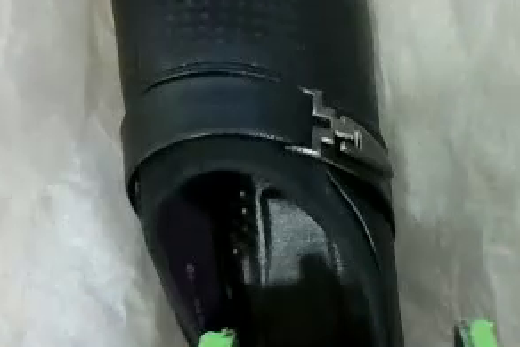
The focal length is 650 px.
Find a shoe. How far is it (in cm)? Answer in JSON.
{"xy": [255, 155], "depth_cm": 15.2}
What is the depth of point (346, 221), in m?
0.158
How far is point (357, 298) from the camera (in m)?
0.164
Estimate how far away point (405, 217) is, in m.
0.235
